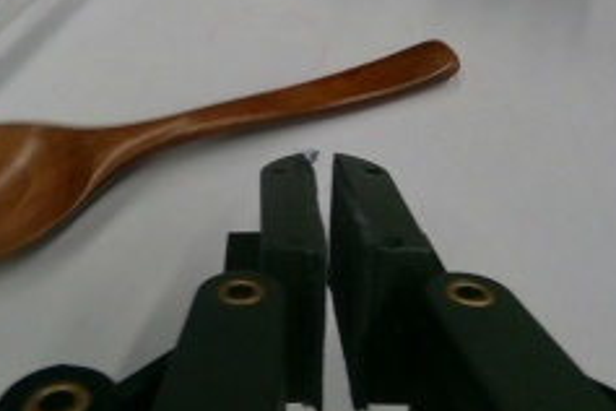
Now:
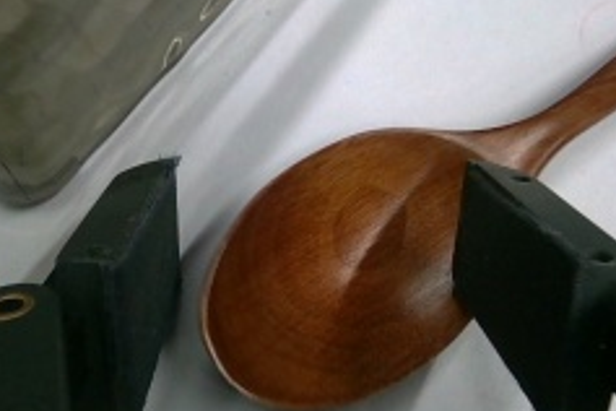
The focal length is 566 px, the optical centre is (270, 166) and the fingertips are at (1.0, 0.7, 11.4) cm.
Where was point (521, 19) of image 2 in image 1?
[164, 32]
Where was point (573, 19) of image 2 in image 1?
[207, 26]
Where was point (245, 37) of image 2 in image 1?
out of view
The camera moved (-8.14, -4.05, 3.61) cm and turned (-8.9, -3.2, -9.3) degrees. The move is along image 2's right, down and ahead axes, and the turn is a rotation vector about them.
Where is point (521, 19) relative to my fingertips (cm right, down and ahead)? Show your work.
Match in image 1: (164, 32)
Lens distortion: small
Corrected for the turn = (164, 32) rotated by (8.9, 3.2, 9.3) degrees = (223, -77)
Parallax in x = 223 - 521 = -298 px
Pixels from centre = 223 - 270 = -47 px
Depth = (focal length * move right - pixels from centre * move ahead) / parallax = (566 * (-8.14) - (-47) * 3.61) / (-298) = (-4607.24 - (-169.67)) / (-298) = -4437.57 / (-298) = 14.9 cm
Right of the camera = (x - centre x) * depth / focal length = (521 - 270) * 14.9 / 566 = 6.6 cm
Down from the camera = (y - centre y) * depth / focal length = (19 - 166) * 14.9 / 566 = -3.9 cm
From the fingertips = (right, down, depth) - fingertips = (6.6, -3.9, 14.9) - (1.0, 0.7, 11.4) = (5.6, -4.6, 3.5) cm
If I closed now, would that point be between the fingertips? no
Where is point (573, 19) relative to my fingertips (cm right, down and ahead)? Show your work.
Match in image 1: (207, 26)
Lens distortion: small
Corrected for the turn = (207, 26) rotated by (8.9, 3.2, 9.3) degrees = (268, -77)
Parallax in x = 268 - 573 = -305 px
Pixels from centre = 268 - 270 = -2 px
Depth = (focal length * move right - pixels from centre * move ahead) / parallax = (566 * (-8.14) - (-2) * 3.61) / (-305) = (-4607.24 - (-7.22)) / (-305) = -4600.02 / (-305) = 15.1 cm
Right of the camera = (x - centre x) * depth / focal length = (573 - 270) * 15.1 / 566 = 8.1 cm
Down from the camera = (y - centre y) * depth / focal length = (19 - 166) * 15.1 / 566 = -3.9 cm
From the fingertips = (right, down, depth) - fingertips = (8.1, -3.9, 15.1) - (1.0, 0.7, 11.4) = (7.1, -4.6, 3.7) cm
If I closed now, would that point be between the fingertips? no
